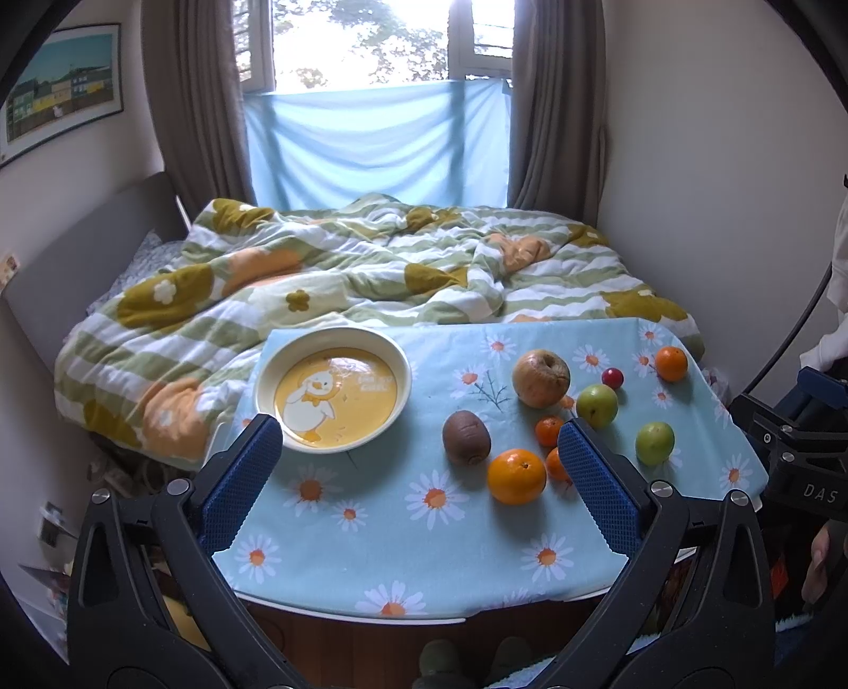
Could you tell me the width of the kiwi seen at (466,439) (millimetres)? Spell it out.
forty-eight millimetres

Nearer to camera: the kiwi seen at (466,439), or the big orange seen at (517,477)?
the big orange

